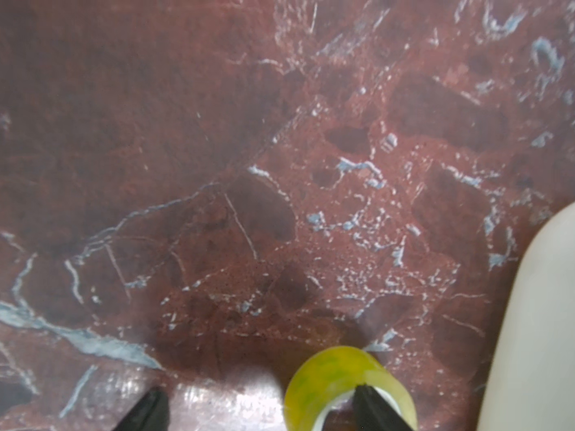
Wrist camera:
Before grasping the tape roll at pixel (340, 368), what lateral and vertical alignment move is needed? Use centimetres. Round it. right 3 centimetres; up 0 centimetres
